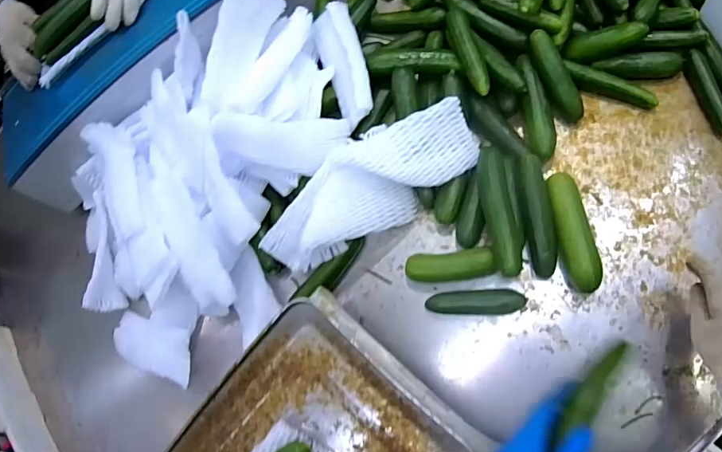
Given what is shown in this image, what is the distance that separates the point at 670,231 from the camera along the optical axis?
1.634 feet

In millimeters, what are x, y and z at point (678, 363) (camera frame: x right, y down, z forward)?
(352, 170, 460)

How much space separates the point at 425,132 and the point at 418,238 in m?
0.127

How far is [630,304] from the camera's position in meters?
0.493

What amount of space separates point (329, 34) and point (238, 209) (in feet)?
0.852

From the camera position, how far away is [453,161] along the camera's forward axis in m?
0.543

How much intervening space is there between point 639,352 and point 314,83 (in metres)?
0.509

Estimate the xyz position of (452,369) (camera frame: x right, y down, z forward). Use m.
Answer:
(0.099, 0.167, 0.542)

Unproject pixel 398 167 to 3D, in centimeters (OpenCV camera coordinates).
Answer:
(4.2, -6.4, 53.7)

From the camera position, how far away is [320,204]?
1.796ft

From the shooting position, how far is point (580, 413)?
1.076 ft

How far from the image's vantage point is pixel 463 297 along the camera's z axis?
53.2 cm

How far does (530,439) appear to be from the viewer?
1.041 feet

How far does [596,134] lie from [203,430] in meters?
0.584

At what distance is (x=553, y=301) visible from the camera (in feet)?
1.710

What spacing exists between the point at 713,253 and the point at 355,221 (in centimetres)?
43.4

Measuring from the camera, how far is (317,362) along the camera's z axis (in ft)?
1.552
